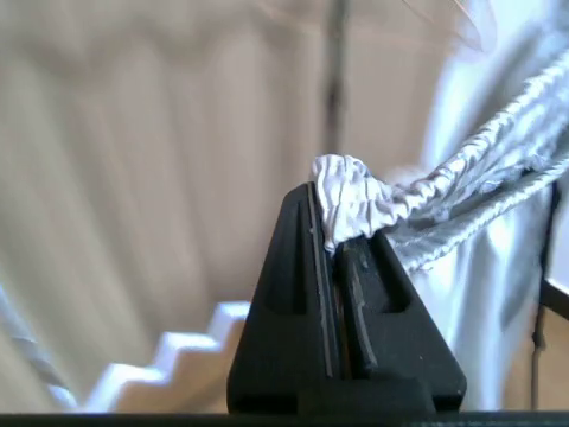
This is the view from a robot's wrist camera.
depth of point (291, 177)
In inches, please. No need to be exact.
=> approximately 43 in
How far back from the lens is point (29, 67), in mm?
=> approximately 619 mm
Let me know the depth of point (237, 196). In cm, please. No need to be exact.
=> approximately 102 cm
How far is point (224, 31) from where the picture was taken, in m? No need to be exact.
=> approximately 0.79 m
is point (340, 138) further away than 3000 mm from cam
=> no
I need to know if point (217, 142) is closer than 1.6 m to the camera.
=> yes
